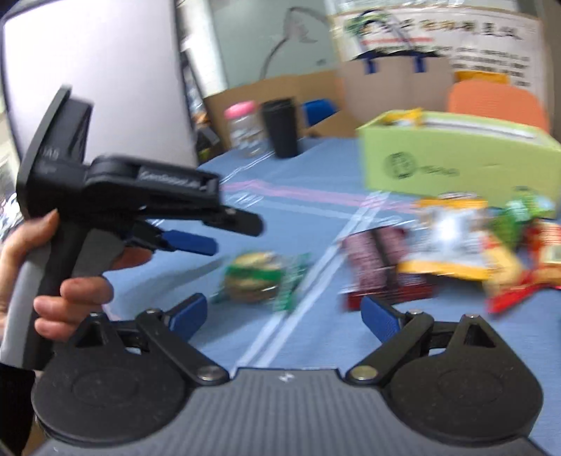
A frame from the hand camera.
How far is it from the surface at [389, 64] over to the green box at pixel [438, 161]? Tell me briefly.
Roughly 68.8 cm in a straight line.
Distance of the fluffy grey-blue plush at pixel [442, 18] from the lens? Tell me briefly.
I can't find the fluffy grey-blue plush in this picture.
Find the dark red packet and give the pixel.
[382, 266]
